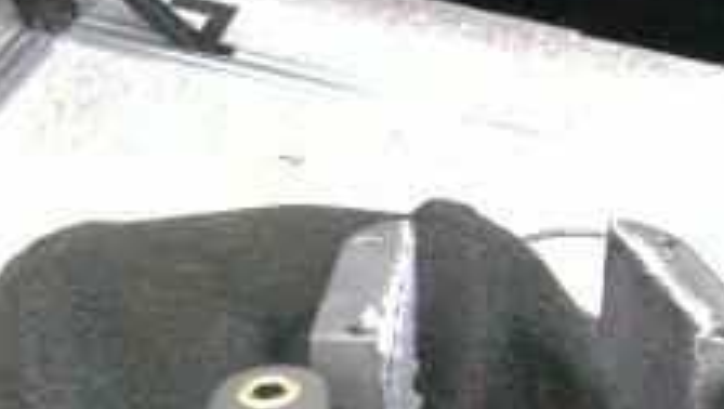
> Judging from the image, how far is the point at <722, 144> from the point at <433, 53> (feet)?
2.0 feet
> dist the point at <258, 111> to the point at <404, 167> (feet)?
1.0 feet
> From this vantage point, how far off is the point at <404, 167> (feet)?
4.1 feet
> What is the direct line distance between the point at <654, 69> and the point at <514, 95> (feet)?
1.0 feet
> Looking at this photo, what's the depth of the point at <258, 111> (feet)?
4.4 feet
